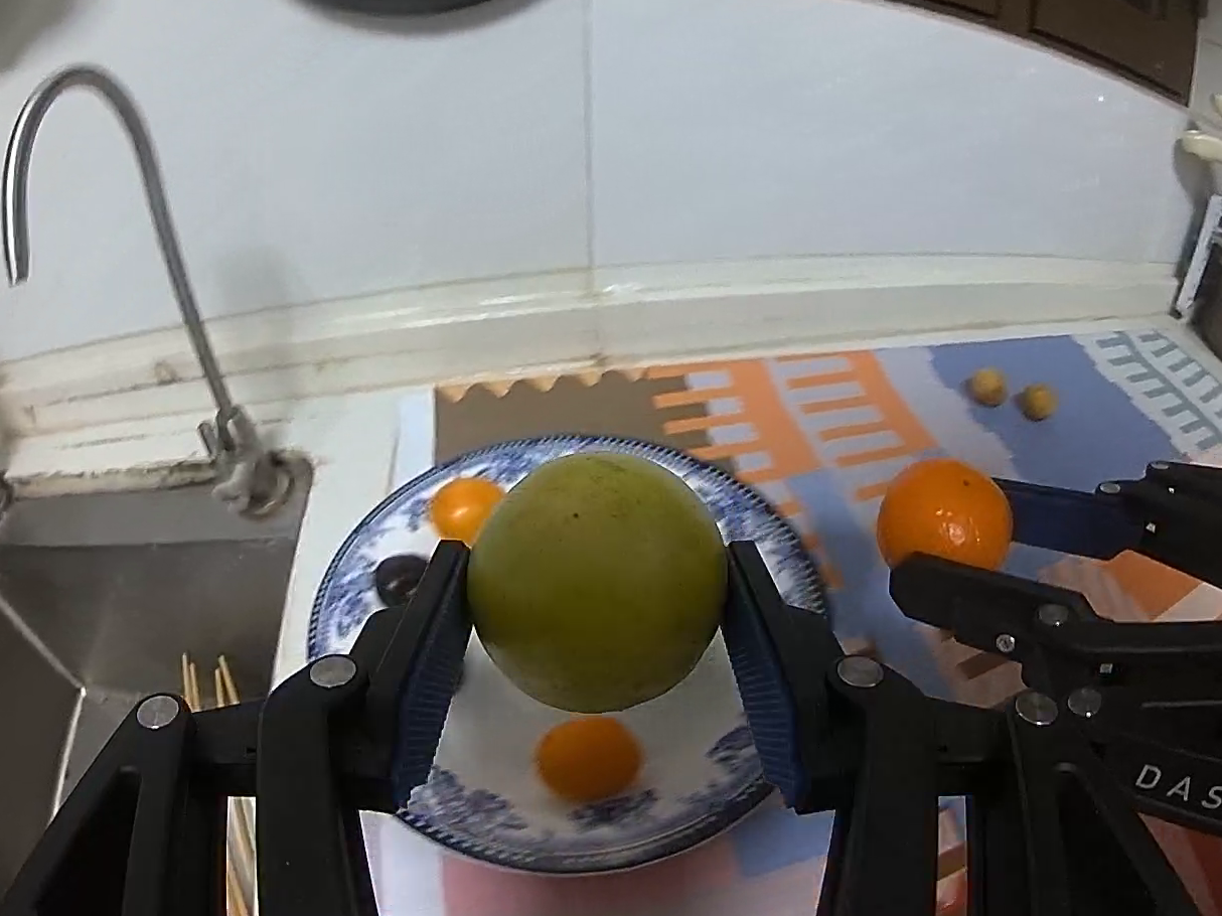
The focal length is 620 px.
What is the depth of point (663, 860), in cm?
15.6
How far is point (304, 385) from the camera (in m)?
0.38
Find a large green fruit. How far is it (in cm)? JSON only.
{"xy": [596, 578], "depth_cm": 9.2}
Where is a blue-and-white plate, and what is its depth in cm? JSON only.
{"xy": [361, 570], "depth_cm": 25.5}
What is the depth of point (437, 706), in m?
0.08
